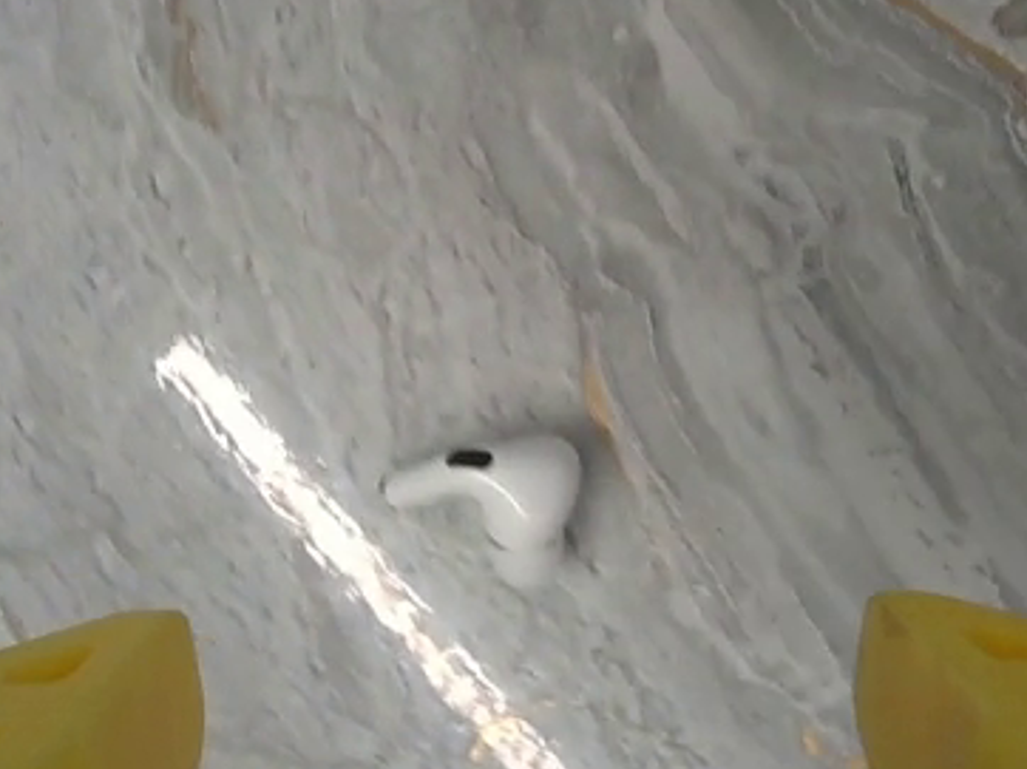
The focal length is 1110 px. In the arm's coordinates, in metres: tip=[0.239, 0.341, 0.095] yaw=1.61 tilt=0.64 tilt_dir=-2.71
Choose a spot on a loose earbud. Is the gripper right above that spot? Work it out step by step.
Loose earbud: at (506, 489)
Spot straight below the gripper: (667, 526)
Error right in the picture ≈ -0.023 m
Error up in the picture ≈ 0.006 m
Picture right, in the arm's axes = (cos(yaw), sin(yaw)) = (cos(1.61), sin(1.61)) = (-0.039, 0.999)
Picture up, in the arm's axes = (-sin(yaw), cos(yaw)) = (-0.999, -0.039)
Move = error right * picture right + error up * picture up = -0.023 * (-0.039, 0.999) + 0.006 * (-0.999, -0.039) = (-0.005, -0.023) m
Goal = tip + move = (0.239, 0.341) + (-0.005, -0.023) = (0.234, 0.318) m
Length of the move = sqrt((-0.005)^2 + (-0.023)^2) = 0.024 m
Lined up (within 0.02 m)? 0.024 >= 0.02, so no
